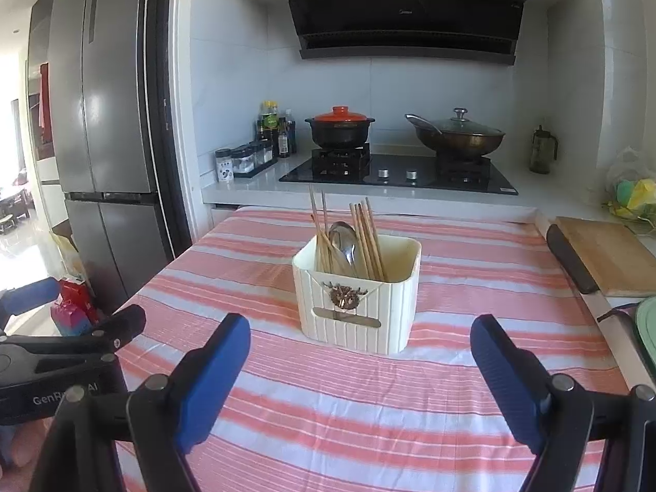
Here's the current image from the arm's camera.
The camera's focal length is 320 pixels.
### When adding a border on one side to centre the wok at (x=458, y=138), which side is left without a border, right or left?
left

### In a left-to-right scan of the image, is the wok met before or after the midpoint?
after

